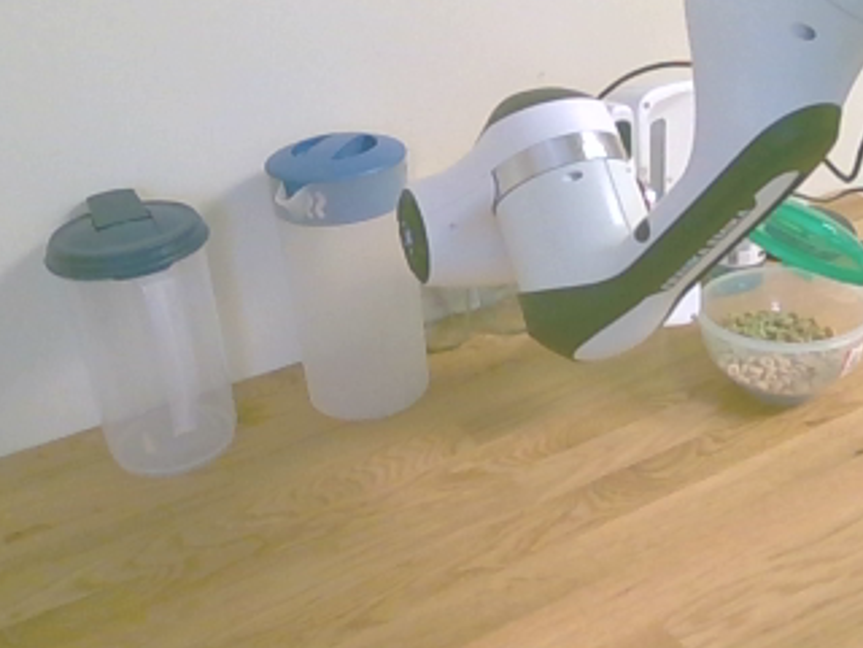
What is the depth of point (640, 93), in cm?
81.4
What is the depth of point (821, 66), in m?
0.517
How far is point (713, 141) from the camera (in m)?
0.552
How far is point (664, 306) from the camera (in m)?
0.654
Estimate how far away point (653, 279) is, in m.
0.616
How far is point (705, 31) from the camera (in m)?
0.533
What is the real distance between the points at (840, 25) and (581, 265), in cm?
22.2
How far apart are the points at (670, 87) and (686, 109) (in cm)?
2.6
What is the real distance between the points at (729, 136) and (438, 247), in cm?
24.8
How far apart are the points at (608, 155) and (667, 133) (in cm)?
16.7
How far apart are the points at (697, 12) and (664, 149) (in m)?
0.304
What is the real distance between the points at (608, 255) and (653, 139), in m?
0.213
